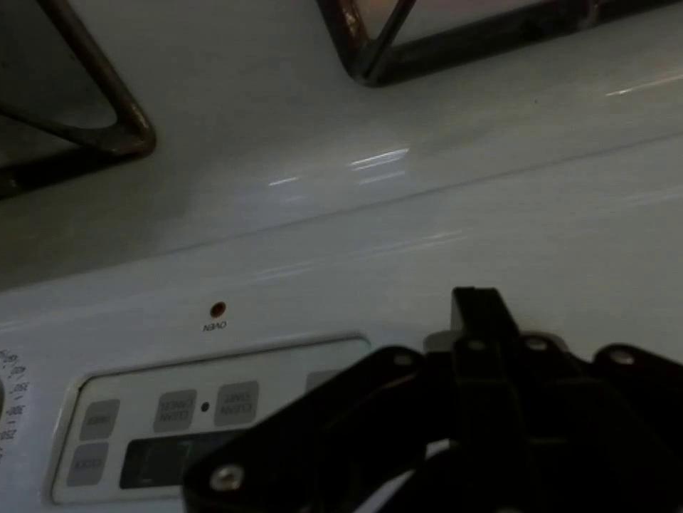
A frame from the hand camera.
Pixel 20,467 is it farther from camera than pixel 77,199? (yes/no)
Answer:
No.
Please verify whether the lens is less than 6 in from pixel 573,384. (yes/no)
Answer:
Yes.
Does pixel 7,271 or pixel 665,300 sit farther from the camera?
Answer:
Pixel 7,271.
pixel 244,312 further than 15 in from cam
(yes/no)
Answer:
No.
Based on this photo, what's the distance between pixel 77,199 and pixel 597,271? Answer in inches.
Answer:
Approximately 14.8 in.
